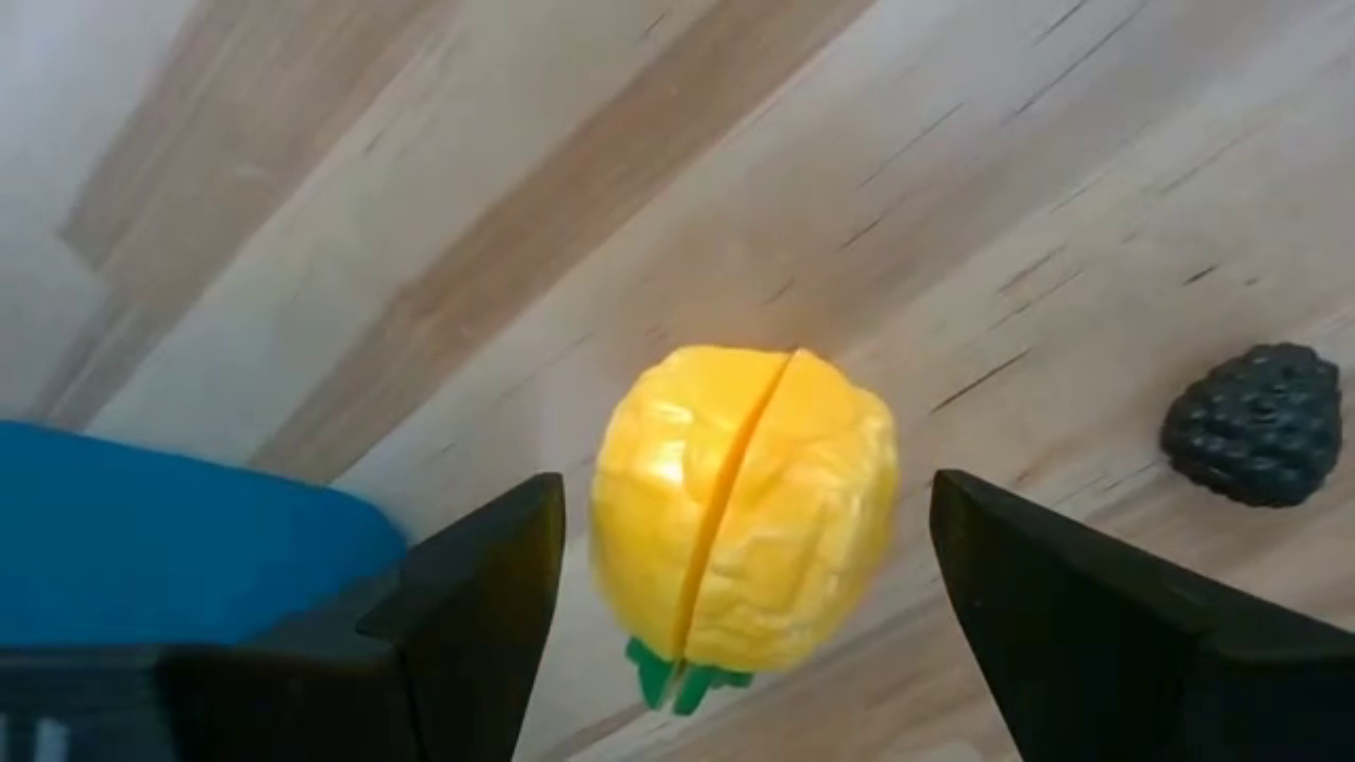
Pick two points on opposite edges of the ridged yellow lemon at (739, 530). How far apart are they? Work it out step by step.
Physical span ≈ 4.5 cm
Edges: (591, 530), (894, 530)
Span in the image = 894 − 591 = 303 px
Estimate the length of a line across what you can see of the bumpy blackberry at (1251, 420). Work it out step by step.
Physical span ≈ 2.6 cm
Edges: (1251, 348), (1251, 504)
Span in the image = 504 − 348 = 156 px
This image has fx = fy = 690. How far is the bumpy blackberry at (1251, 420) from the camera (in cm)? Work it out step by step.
Depth = focal length × physical span / span in the image = 690 × 2.6 / 156 = 11.5 cm
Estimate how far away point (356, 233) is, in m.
0.128
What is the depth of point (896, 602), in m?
0.149
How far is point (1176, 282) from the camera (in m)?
0.118
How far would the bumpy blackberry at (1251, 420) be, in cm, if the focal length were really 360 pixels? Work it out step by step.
Depth = focal length × physical span / span in the image = 360 × 2.6 / 156 = 6.0 cm
